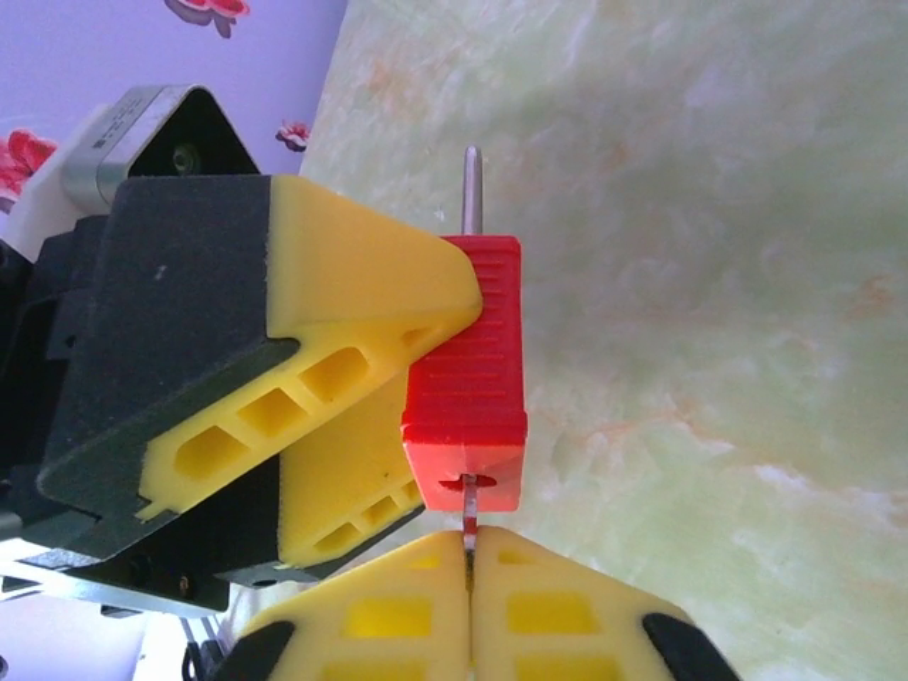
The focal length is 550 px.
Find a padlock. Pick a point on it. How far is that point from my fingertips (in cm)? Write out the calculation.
Where the fingertips would meet: pixel (468, 557), depth ≈ 9.3 cm
Padlock: pixel (464, 385), depth ≈ 9.3 cm
Forward = object depth - fingertip depth = 9.3 - 9.3 = 0.0 cm
Right of the fingertips ≈ -0.1 cm
Down from the fingertips ≈ -2.9 cm
Straight-line distance = √(forward² + right² + down²) = √(0.0² + (-0.1)² + (-2.9)²) = 2.9 cm
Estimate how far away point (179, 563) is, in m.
0.117
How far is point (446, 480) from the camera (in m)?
0.101
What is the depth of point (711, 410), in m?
0.185
